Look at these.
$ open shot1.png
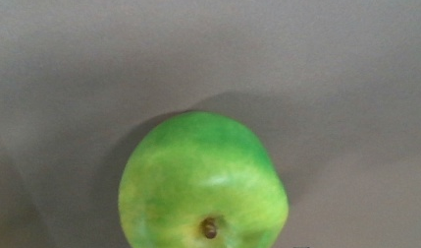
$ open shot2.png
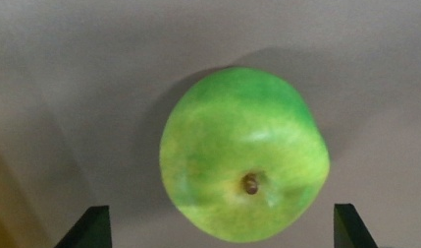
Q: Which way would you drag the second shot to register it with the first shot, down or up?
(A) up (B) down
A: B
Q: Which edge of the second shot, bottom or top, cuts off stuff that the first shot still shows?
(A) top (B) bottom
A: A
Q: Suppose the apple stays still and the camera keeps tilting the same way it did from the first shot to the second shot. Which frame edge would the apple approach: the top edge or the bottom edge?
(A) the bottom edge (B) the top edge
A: B
